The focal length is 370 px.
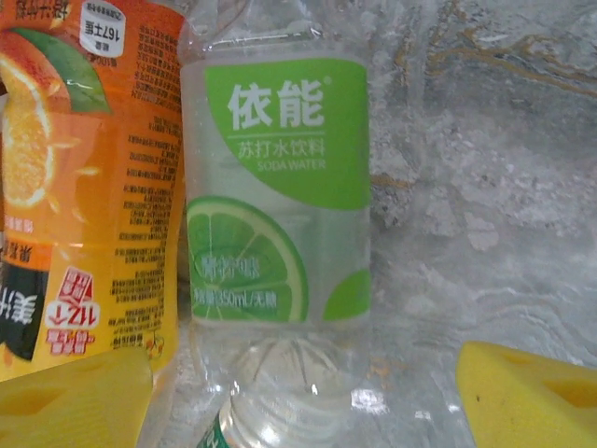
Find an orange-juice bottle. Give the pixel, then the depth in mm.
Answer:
[89,177], 105 mm

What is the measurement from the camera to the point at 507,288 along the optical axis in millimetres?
145

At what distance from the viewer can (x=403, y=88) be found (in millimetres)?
146

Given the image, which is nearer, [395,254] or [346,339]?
[346,339]

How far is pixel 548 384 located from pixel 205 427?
14.8 centimetres

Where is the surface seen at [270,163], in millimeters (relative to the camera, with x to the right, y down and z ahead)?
(-8, -16, 98)

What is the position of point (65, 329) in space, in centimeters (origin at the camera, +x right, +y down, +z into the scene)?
(-7.0, 3.2, 10.9)

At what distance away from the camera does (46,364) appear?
107 mm

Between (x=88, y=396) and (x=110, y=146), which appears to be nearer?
(x=88, y=396)

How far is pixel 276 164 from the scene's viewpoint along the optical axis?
98mm

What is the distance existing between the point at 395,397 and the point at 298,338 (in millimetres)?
77

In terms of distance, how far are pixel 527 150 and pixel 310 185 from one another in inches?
3.85

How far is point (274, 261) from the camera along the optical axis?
0.100m

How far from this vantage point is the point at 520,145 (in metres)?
0.141

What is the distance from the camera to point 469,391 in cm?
8.8

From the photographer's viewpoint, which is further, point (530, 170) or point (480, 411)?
point (530, 170)

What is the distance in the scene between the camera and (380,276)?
15.2 centimetres

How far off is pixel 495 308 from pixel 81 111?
0.161m
